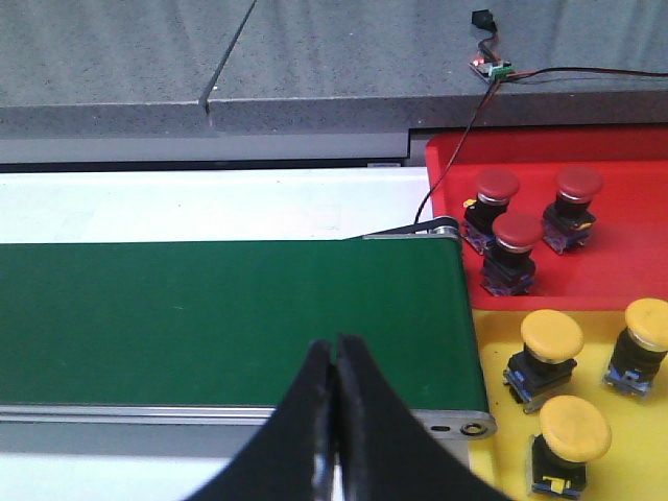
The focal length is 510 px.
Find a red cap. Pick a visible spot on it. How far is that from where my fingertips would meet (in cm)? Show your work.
Where the fingertips would meet: pixel (340, 378), depth ≈ 11.7 cm
Red cap: pixel (497, 183), depth ≈ 44.1 cm
Ahead = object depth - fingertip depth = 44.1 - 11.7 = 32.4 cm
Right of the fingertips ≈ 13.7 cm
Down from the fingertips ≈ -8.0 cm
Straight-line distance = sqrt(ahead^2 + right^2 + down^2) = sqrt(32.4^2 + 13.7^2 + (-8.0)^2) = 36.1 cm
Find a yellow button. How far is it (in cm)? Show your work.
Position in the image: (576, 432)
Edges: (546, 442), (601, 414)
Size in the image = sqrt((601 - 546)^2 + (442 - 414)^2) = 62 px
Actual size ≈ 3.5 cm
Distance = focal length * actual size / size in the image = 510 * 3.5 / 62 = 28.8 cm
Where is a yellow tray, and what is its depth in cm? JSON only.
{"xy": [631, 472], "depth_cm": 33.6}
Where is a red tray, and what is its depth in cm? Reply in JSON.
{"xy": [620, 268], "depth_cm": 45.9}
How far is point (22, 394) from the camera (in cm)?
34.0
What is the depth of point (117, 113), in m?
0.564
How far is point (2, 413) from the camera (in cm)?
34.1
